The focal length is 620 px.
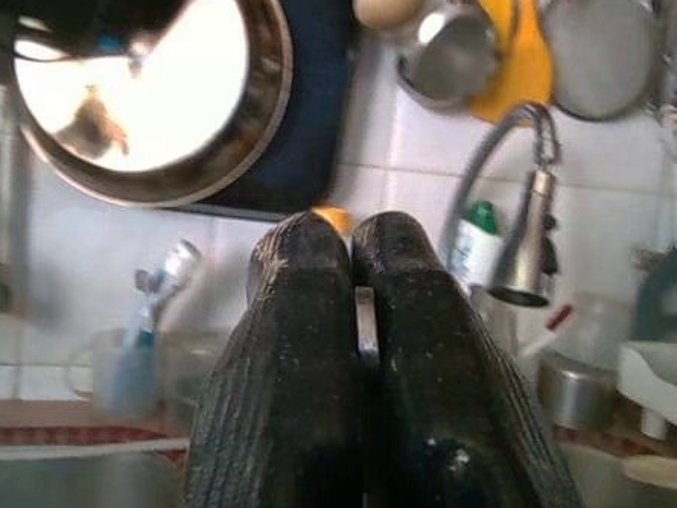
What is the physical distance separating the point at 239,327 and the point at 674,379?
0.741 m

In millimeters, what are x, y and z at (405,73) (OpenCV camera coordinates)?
(68, -187, 631)

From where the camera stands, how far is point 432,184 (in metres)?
0.701

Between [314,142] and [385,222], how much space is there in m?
0.516

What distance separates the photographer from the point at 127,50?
518 millimetres

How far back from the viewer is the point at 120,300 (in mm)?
622

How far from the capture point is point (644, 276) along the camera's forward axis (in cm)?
79.1

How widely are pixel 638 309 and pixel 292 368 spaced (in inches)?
29.95

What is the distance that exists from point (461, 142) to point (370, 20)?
0.182 meters

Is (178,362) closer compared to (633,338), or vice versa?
(178,362)

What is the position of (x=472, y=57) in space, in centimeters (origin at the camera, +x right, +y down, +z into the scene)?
(13.5, -20.0, 62.2)

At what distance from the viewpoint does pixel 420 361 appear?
65 mm

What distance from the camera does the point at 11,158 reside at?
56.3 centimetres

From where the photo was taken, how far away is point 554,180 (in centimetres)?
52.4

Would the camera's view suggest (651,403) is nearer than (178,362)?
No

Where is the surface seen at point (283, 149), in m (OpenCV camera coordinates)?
(-0.054, -0.102, 0.594)

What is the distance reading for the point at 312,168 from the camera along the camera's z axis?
61.2 cm

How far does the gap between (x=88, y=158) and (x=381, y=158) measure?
1.013ft

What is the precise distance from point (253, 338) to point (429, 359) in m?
0.019

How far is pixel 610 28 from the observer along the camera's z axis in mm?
713

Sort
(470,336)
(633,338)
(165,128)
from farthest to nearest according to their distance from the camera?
(633,338)
(165,128)
(470,336)

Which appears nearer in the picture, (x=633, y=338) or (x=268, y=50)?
(x=268, y=50)

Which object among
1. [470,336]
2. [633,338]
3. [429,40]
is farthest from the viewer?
[633,338]
